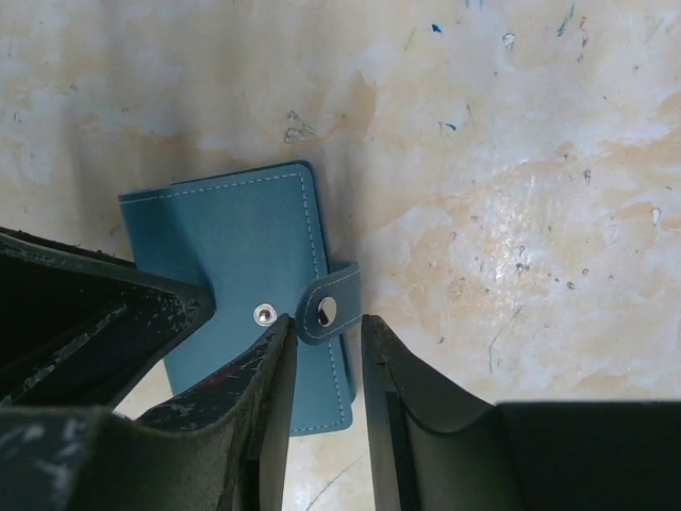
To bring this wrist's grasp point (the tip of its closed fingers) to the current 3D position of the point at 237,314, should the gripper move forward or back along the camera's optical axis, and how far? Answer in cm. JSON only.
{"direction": "forward", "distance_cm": 2.6}

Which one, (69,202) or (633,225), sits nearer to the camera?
(633,225)

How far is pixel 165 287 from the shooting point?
152 millimetres

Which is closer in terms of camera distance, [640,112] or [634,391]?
[640,112]

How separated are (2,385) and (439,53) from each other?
0.168m

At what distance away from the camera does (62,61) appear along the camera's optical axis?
17.9cm

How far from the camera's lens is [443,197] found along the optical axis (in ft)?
0.579

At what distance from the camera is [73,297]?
5.05 inches

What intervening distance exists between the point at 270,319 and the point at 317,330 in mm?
33

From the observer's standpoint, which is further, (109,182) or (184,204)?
(109,182)

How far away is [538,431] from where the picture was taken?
0.033 metres

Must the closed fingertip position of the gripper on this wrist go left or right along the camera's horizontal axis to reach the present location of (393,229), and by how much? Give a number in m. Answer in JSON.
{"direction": "right", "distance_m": 0.024}

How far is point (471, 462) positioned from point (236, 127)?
0.161 m

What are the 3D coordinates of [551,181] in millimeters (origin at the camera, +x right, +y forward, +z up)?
(79, 171, 28)

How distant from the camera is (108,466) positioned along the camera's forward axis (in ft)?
0.111

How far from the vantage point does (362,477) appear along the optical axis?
8.22 inches

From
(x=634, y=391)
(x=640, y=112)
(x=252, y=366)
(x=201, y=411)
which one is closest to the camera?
(x=201, y=411)

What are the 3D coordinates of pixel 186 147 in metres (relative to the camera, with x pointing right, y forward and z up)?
(-0.061, 0.182, 0.043)

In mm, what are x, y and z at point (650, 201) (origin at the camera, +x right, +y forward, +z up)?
(115, 169, 20)

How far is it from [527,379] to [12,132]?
236 millimetres

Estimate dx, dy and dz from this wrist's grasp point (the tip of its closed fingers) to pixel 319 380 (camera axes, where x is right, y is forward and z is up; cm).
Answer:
(-0.5, 2.9, -2.7)

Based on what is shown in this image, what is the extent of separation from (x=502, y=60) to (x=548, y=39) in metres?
0.017

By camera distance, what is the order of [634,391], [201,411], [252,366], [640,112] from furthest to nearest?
[634,391] → [640,112] → [252,366] → [201,411]

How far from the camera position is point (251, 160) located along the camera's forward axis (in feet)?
0.592

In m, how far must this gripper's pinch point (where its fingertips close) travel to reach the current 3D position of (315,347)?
0.030

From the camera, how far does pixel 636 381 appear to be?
0.609ft

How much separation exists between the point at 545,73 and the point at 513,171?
3.5 cm
